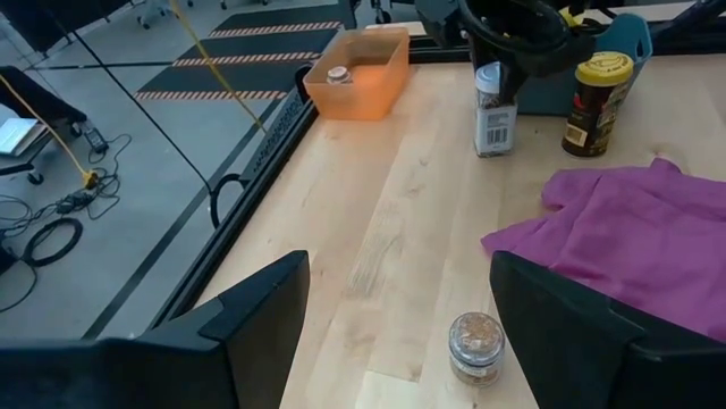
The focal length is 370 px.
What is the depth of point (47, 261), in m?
1.792
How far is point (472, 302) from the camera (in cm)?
34.1
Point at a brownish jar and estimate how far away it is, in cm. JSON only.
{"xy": [477, 345], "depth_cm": 25.8}
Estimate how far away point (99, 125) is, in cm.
272.4
